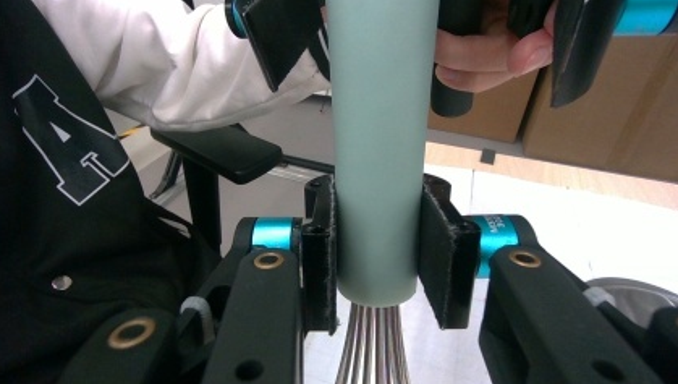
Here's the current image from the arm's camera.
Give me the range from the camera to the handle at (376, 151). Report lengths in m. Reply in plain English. Approximately 0.080m.
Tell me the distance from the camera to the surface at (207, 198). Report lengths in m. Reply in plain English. It's roughly 0.588m from the lens.
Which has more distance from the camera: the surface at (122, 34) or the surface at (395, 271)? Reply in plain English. The surface at (122, 34) is further.
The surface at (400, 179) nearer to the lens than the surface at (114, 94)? yes
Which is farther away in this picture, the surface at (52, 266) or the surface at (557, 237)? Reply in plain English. The surface at (557, 237) is more distant.
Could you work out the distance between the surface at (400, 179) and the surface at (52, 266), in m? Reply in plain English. Just about 0.402m.
